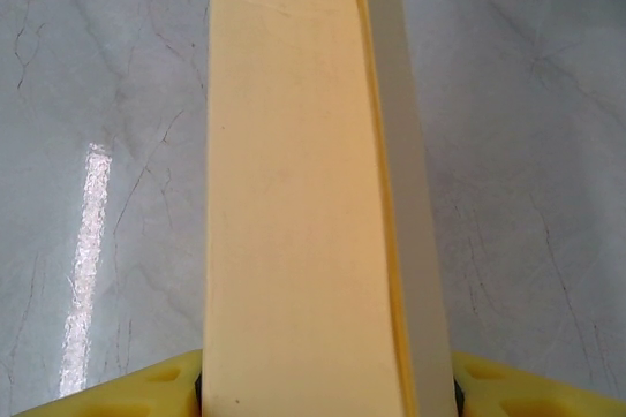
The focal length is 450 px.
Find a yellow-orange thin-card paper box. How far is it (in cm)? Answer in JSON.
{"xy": [329, 378], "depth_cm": 6.7}
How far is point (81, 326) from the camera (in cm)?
17.4
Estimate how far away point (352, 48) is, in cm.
8.4
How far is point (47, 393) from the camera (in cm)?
16.6
